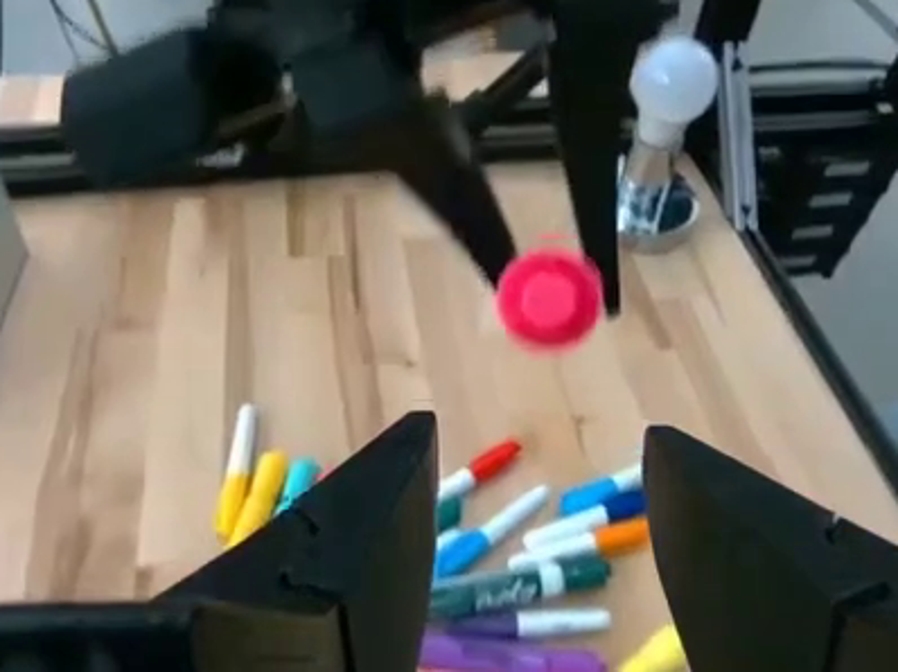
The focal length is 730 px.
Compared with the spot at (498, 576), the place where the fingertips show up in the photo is higher.
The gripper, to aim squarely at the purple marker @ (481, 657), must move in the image down.
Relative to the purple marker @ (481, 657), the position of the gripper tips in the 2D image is higher.
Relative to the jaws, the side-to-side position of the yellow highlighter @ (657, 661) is 7.9cm to the right.
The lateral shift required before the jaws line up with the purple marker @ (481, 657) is 0.8cm to the left.
